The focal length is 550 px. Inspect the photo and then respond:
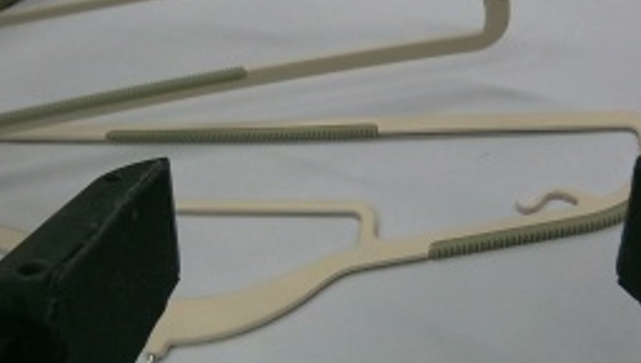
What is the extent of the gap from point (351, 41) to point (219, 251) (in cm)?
16.7

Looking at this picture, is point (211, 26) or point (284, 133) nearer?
point (284, 133)

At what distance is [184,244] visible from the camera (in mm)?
243

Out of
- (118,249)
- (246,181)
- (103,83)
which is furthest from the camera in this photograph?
(103,83)

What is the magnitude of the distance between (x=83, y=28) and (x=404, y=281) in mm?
321

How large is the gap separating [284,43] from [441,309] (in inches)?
8.32

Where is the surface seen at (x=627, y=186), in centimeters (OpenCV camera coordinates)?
(13.0, 0.2, 22.4)

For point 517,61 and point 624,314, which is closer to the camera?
point 624,314

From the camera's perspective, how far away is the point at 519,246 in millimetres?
213

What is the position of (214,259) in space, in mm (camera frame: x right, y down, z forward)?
(-44, 32, 234)

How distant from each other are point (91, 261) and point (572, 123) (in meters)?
0.239

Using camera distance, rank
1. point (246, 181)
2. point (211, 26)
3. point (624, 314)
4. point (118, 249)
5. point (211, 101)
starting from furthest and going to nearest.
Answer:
point (211, 26)
point (211, 101)
point (246, 181)
point (624, 314)
point (118, 249)

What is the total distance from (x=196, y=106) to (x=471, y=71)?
15.7cm

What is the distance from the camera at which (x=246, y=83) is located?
30.5 centimetres

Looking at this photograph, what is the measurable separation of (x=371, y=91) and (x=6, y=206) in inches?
7.66

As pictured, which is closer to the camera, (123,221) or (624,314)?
(123,221)

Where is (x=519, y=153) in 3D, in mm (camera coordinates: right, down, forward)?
(93, -13, 248)

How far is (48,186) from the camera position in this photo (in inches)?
11.15

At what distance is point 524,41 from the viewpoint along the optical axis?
30.9cm

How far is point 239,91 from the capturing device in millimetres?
317

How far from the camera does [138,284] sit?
0.281ft

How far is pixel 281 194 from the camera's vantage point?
0.254 meters

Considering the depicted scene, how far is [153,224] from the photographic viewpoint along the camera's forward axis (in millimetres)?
90
